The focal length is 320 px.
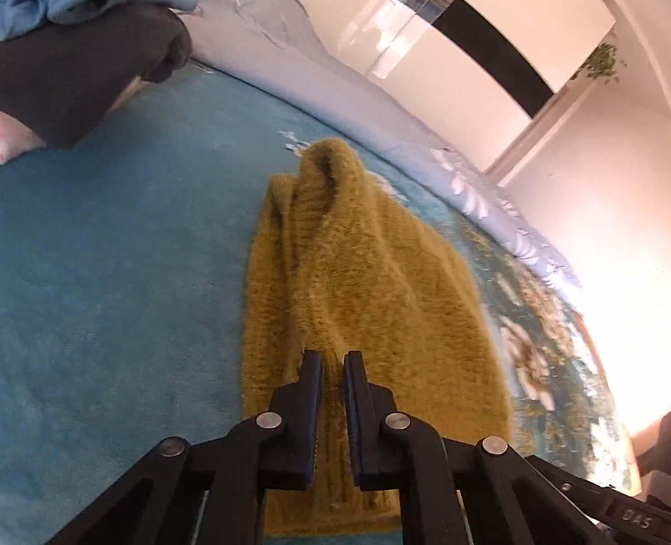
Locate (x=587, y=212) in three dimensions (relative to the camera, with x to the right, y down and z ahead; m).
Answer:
(2.266, -0.544, 2.129)

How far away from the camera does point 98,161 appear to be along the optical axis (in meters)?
0.193

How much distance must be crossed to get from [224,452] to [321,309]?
10.3cm

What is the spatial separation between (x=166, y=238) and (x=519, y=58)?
7.215 feet

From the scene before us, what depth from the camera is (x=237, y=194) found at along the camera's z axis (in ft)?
0.899

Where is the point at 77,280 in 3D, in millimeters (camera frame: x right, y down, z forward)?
(-144, 4, 134)

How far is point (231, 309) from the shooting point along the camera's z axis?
19.0 centimetres

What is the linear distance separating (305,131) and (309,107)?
0.102 meters

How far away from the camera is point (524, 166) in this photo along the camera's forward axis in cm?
308.4

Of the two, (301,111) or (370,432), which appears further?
(301,111)

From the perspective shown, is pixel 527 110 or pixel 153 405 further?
pixel 527 110

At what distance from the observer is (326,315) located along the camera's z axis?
16.1 centimetres

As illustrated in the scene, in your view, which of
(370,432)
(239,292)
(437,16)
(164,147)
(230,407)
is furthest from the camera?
(437,16)

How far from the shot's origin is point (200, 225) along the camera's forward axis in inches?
8.69

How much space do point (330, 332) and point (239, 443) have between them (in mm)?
88

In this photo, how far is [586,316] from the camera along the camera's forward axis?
1.024m

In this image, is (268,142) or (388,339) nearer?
(388,339)

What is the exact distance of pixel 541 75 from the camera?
144.0 cm

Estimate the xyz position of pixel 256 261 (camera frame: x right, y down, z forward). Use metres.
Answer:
(-0.056, -0.007, 0.219)

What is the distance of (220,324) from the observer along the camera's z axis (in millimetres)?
179

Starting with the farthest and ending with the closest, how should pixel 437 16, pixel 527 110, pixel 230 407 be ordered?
pixel 527 110 → pixel 437 16 → pixel 230 407

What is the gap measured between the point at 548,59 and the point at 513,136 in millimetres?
645

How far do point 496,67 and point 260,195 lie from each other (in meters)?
1.992
